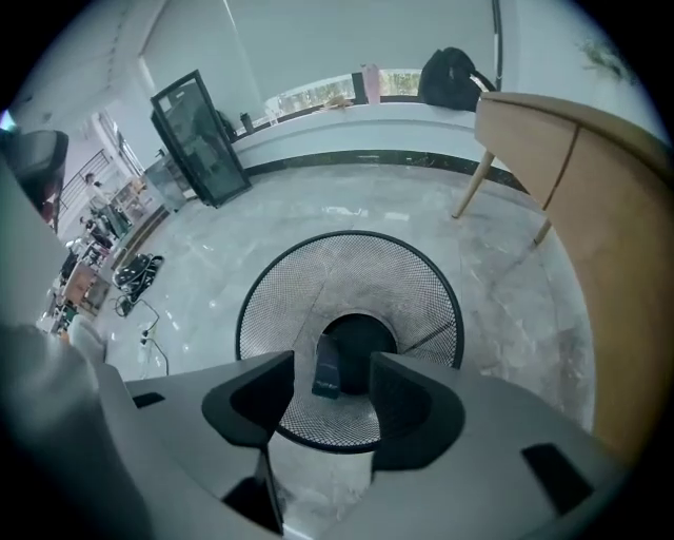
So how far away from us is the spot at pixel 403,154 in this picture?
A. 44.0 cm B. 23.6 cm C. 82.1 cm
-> C
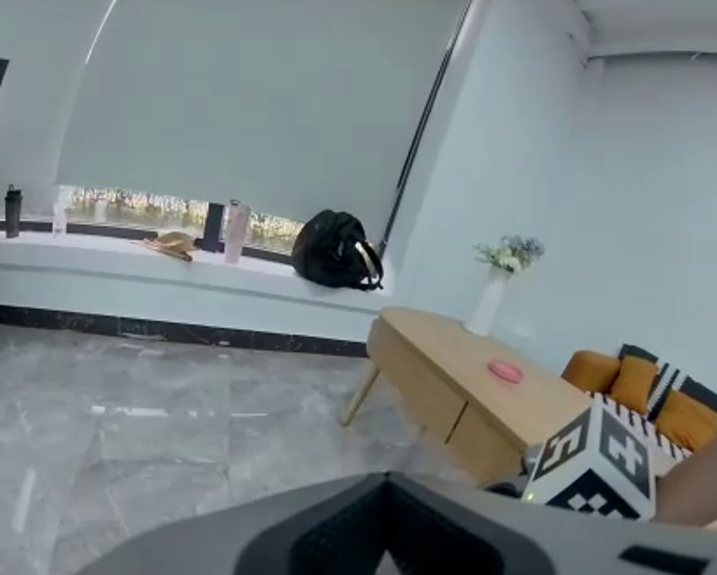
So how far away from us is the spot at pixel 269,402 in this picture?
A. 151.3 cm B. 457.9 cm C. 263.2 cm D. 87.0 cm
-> D
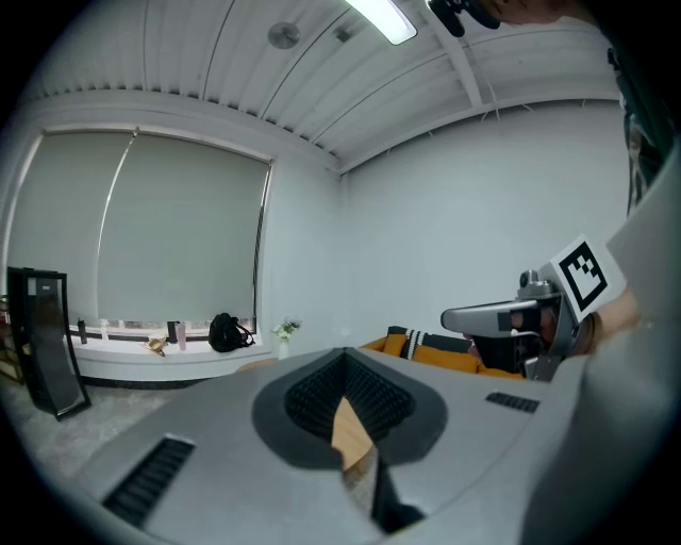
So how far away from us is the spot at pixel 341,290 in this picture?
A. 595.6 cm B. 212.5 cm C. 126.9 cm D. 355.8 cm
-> B
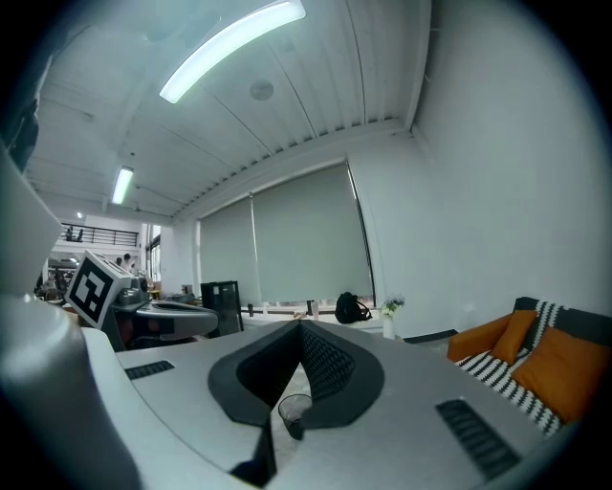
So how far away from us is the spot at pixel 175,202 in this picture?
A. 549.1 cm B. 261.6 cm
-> B
